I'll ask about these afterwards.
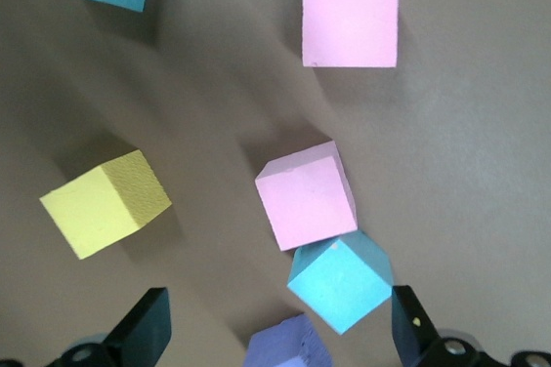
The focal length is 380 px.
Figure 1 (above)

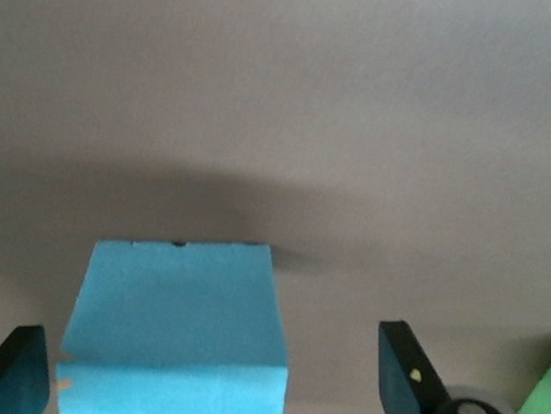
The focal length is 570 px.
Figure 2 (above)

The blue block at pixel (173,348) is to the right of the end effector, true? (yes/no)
No.
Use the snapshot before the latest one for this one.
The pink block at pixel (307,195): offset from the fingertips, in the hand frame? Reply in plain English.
It needs 1.3 centimeters right, 1.6 centimeters up and 11.3 centimeters forward.
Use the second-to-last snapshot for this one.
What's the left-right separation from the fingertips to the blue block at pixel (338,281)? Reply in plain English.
Approximately 3.7 centimeters right.
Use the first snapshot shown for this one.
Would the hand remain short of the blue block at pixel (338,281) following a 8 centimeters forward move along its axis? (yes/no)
Yes.
